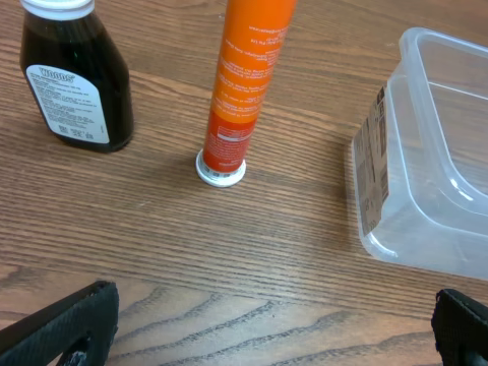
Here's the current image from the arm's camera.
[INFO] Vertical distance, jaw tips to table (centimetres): 10.0
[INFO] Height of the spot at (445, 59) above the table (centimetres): 9.1
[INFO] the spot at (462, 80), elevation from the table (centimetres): 7.9
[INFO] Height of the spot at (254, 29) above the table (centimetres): 11.7
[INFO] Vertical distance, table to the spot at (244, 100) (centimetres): 7.8
